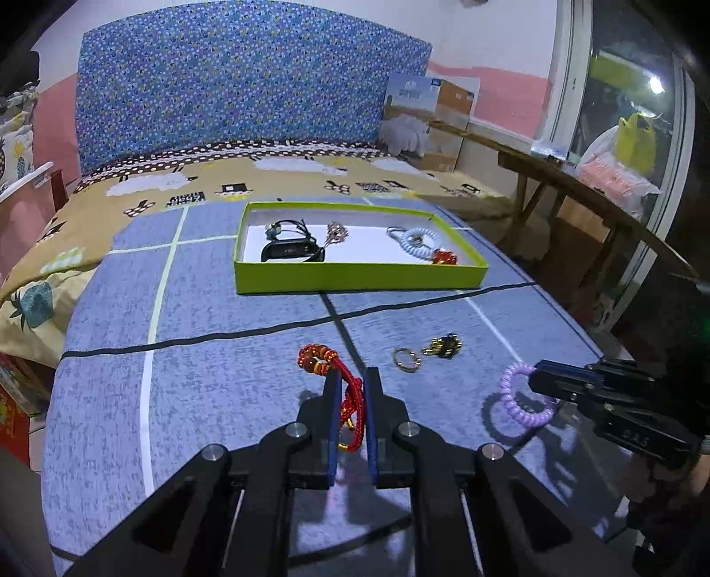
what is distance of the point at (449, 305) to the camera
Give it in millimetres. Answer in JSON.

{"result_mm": 274}

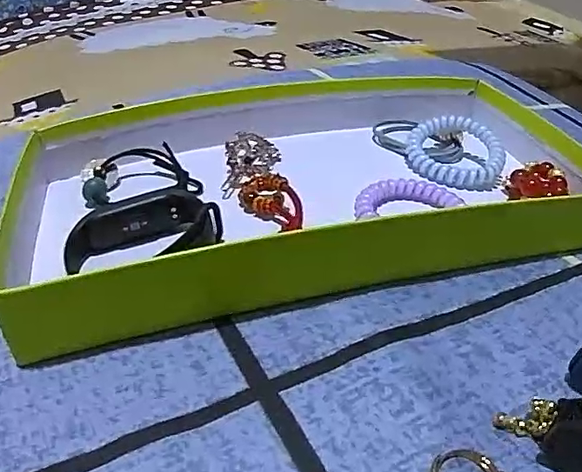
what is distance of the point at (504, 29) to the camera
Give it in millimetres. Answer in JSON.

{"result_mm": 982}

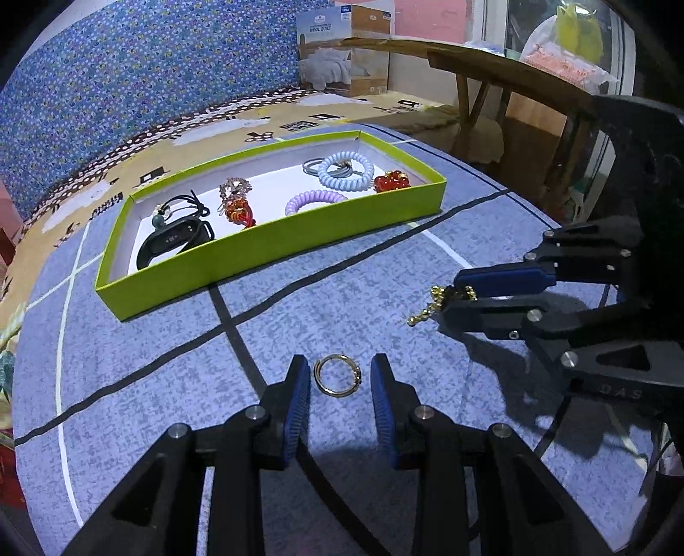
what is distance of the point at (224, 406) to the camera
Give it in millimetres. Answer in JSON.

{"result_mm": 111}

